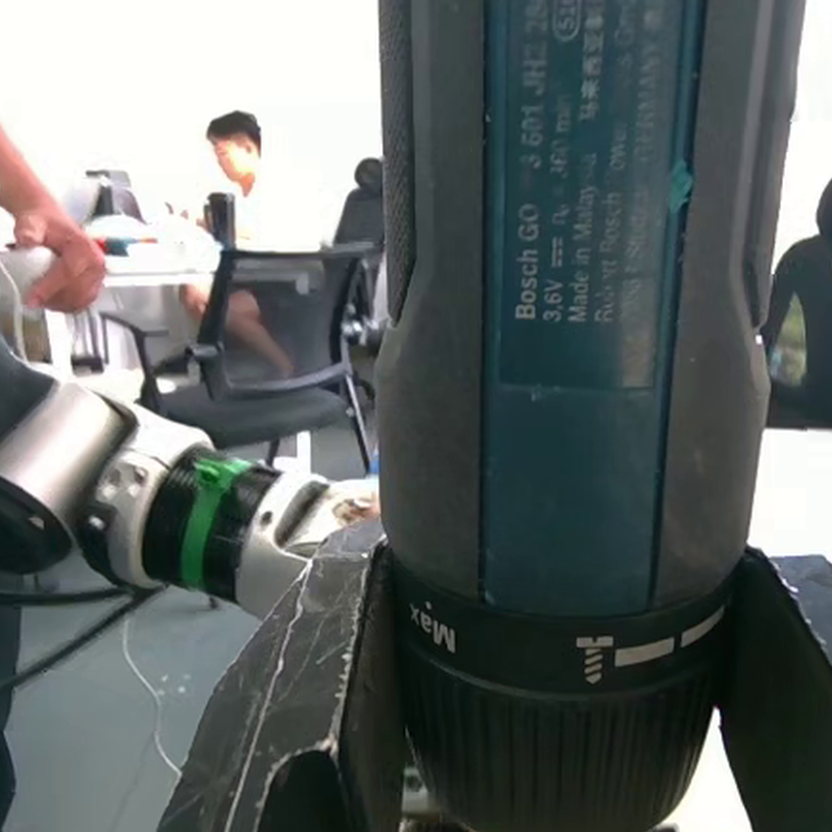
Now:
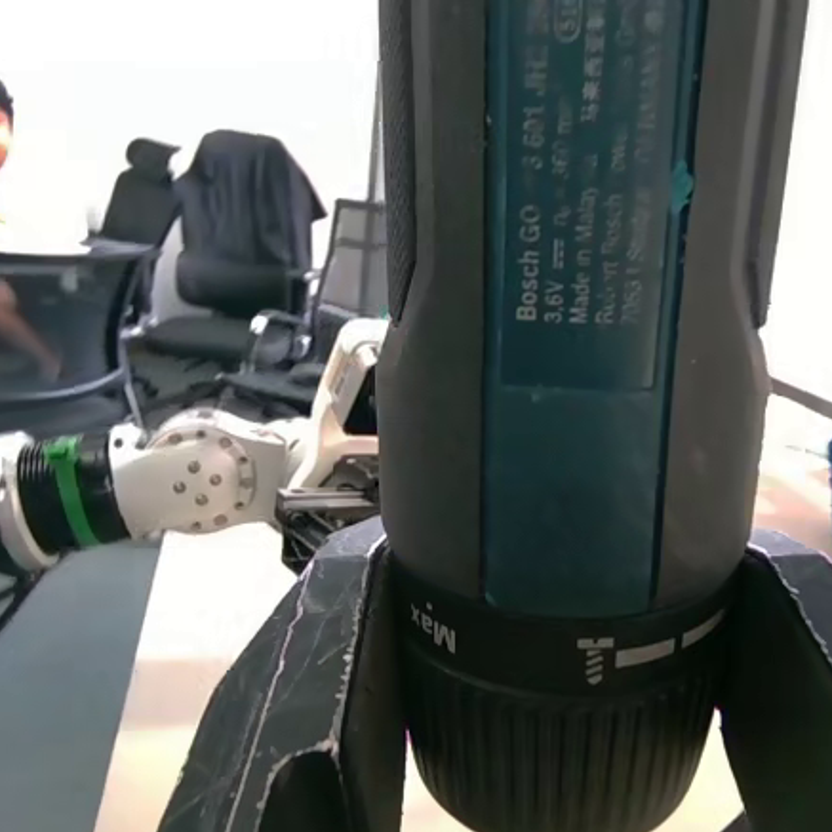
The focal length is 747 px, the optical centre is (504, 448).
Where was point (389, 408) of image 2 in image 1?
on the gripper
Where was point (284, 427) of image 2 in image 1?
hidden
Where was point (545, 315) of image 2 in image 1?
moved
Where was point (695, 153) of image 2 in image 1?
on the gripper
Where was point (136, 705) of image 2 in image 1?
hidden
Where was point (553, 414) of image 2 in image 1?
moved
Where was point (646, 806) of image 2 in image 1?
on the gripper
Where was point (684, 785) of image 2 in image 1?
on the gripper
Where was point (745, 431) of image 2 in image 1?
on the gripper
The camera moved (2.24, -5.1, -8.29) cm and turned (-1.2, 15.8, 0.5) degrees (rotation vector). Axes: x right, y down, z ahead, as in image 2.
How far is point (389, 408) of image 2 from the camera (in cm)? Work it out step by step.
Same point in image 1: it moves with the camera, so can't triangulate
Depth by eye: about 7.1 cm
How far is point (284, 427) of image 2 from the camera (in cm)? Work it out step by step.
Same point in image 1: hidden, so can't triangulate
Depth by eye: about 42.2 cm
